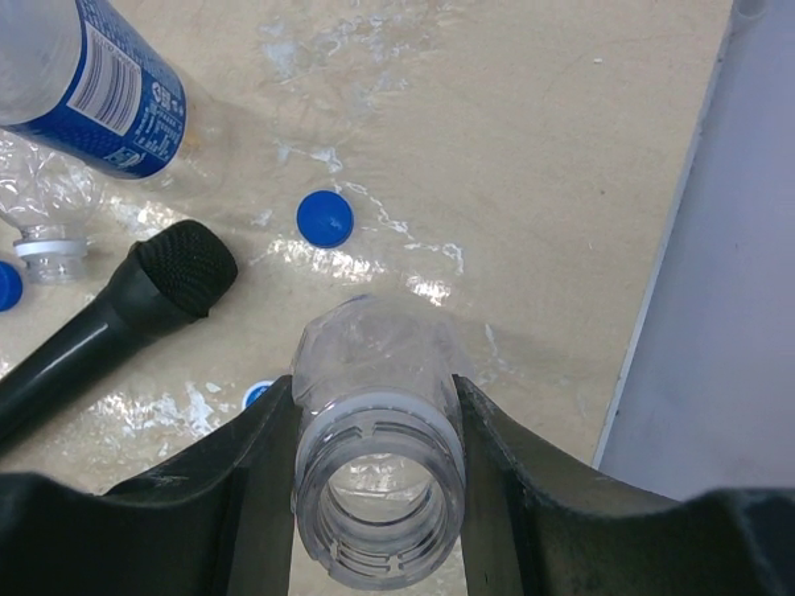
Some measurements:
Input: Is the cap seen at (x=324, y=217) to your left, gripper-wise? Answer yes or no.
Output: Yes.
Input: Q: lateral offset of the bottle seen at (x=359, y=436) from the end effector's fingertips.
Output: 0.004 m to the left.
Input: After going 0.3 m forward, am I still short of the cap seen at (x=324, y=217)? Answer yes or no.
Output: No.
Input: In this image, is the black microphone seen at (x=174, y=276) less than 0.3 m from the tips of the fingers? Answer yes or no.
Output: Yes.
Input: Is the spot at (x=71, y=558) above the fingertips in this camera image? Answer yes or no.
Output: No.
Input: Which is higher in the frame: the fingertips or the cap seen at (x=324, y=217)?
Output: The cap seen at (x=324, y=217).
